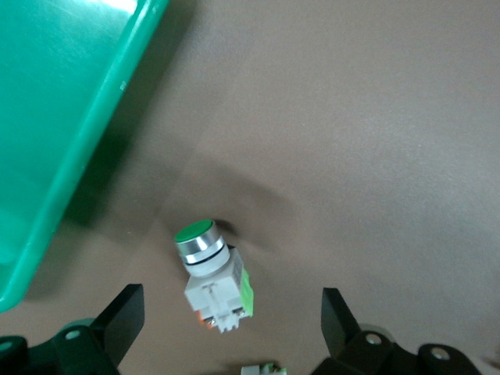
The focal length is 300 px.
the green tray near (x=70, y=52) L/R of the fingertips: left
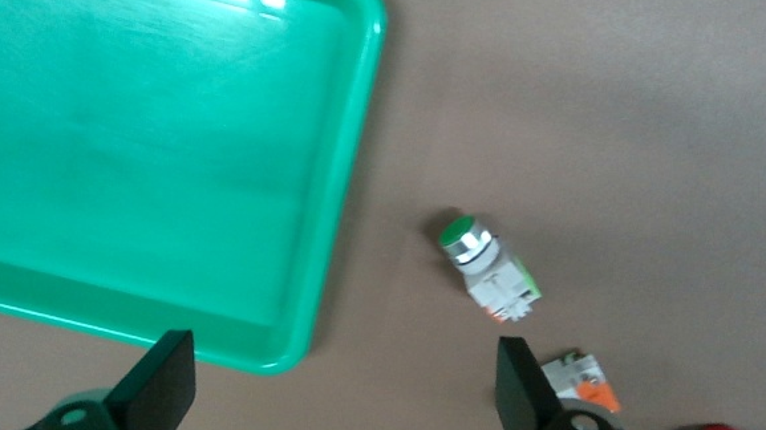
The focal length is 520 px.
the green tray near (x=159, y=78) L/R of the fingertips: left
